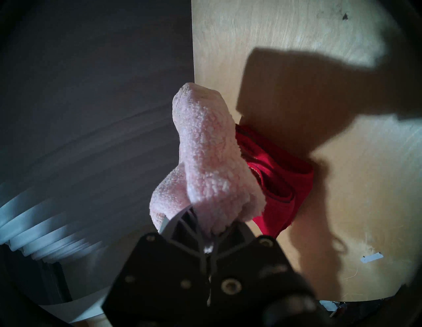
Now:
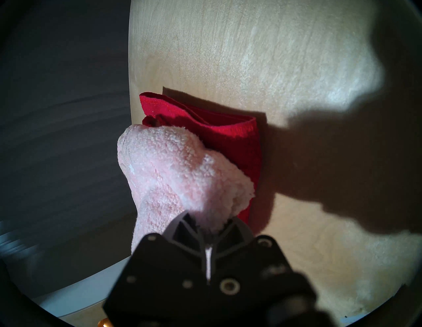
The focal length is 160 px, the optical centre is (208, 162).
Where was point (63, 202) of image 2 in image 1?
[129, 200]
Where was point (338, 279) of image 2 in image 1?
[351, 226]
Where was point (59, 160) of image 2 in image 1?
[125, 165]
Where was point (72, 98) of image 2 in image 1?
[133, 114]
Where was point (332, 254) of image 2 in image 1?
[345, 210]
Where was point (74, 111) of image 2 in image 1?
[136, 124]
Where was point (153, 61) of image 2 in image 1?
[223, 98]
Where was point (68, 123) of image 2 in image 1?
[131, 134]
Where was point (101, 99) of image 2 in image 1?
[157, 111]
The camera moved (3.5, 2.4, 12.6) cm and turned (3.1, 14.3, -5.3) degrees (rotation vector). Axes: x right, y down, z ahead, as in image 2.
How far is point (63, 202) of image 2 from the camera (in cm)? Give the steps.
Same point in image 1: (129, 200)
Lens distortion: too large to triangulate
Depth by eye: about 114.1 cm
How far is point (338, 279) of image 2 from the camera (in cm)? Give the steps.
Same point in image 1: (351, 226)
Lens distortion: too large to triangulate
Depth by eye: about 9.9 cm
